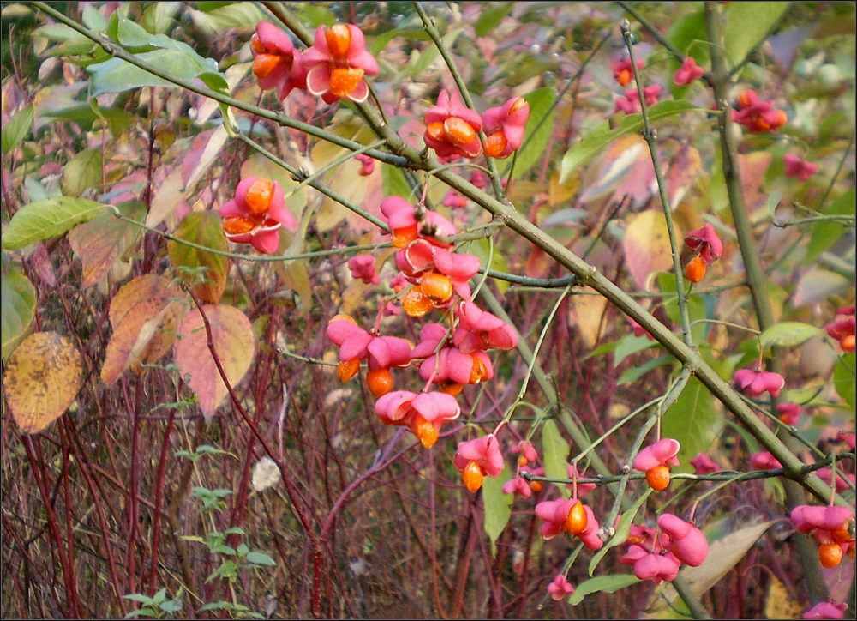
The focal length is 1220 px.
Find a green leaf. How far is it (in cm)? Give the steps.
Pixel: (609, 135)
Edge pixels: (560, 165), (685, 101)
Size in pixels = √((685 − 560)² + (165 − 101)²) = 140 px
Real size ≈ 3.0 cm
Distance = focal length × real size / size in pixels = 1220 × 3.0 / 140 = 26.1 cm
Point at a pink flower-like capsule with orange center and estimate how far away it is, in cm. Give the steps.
Pixel: (365, 347)
Edge pixels: (327, 336), (410, 361)
Size in pixels = √((410 − 327)² + (361 − 336)²) = 87 px
Real size ≈ 1.5 cm
Distance = focal length × real size / size in pixels = 1220 × 1.5 / 87 = 21.0 cm
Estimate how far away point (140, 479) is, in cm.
29.4
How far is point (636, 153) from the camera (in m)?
0.348
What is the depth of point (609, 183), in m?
0.349
